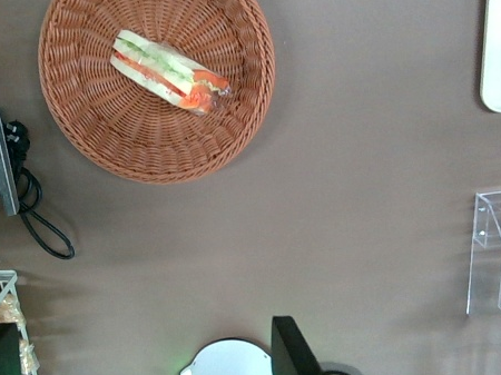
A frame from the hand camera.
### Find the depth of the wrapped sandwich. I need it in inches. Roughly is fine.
19 inches

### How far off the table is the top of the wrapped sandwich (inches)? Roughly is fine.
5 inches

